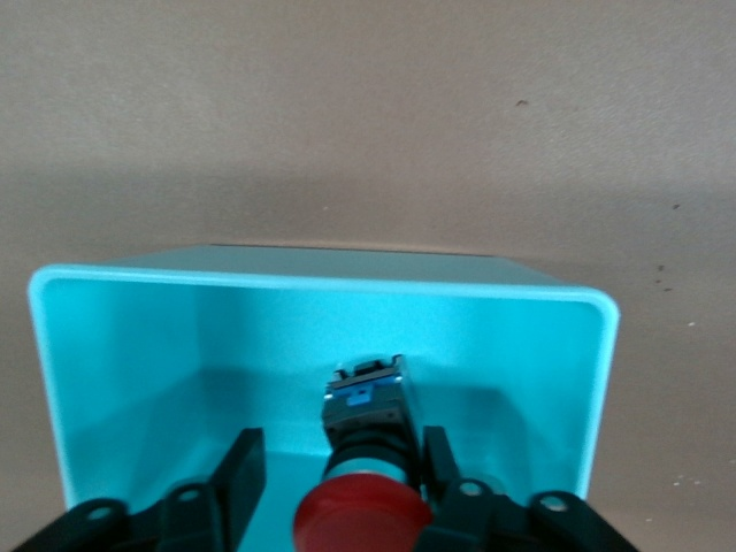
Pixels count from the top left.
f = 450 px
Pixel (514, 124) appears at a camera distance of 15.9 cm.
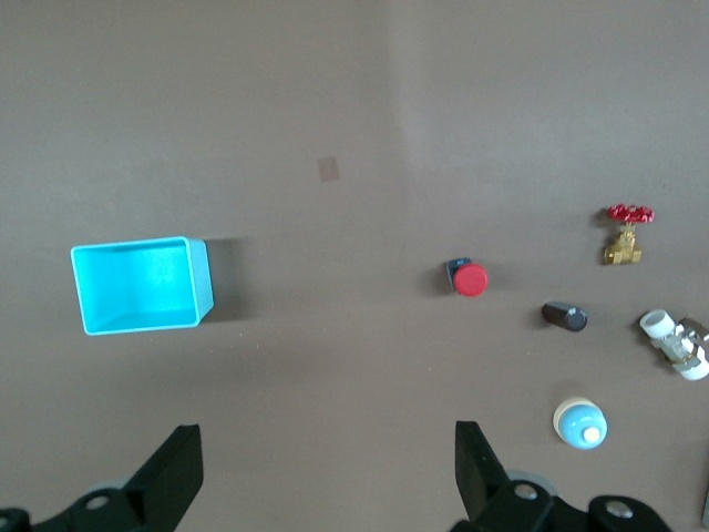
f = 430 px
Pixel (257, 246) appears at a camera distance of 57.0 cm.
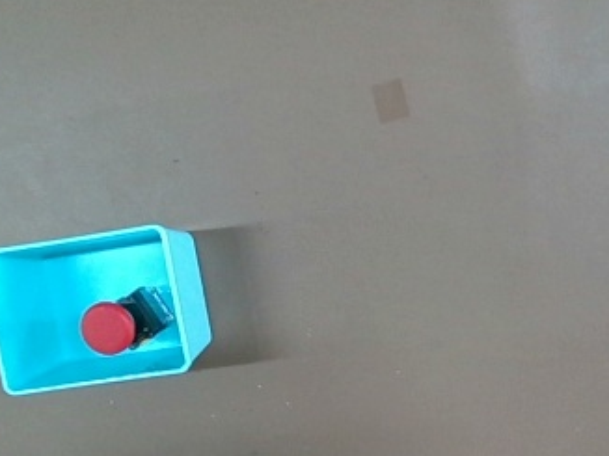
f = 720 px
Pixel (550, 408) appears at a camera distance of 54.7 cm.
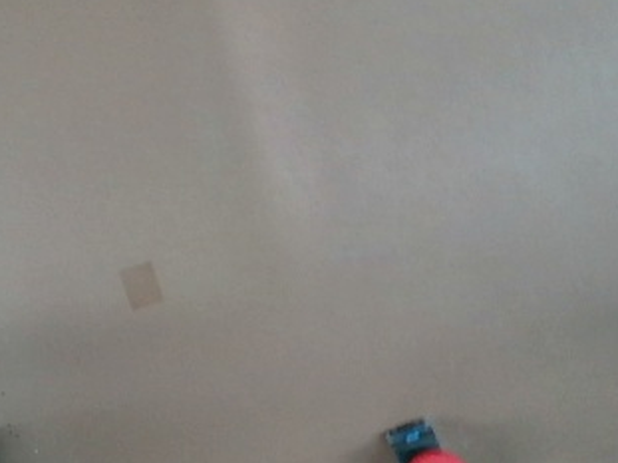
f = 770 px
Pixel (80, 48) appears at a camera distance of 52.0 cm.
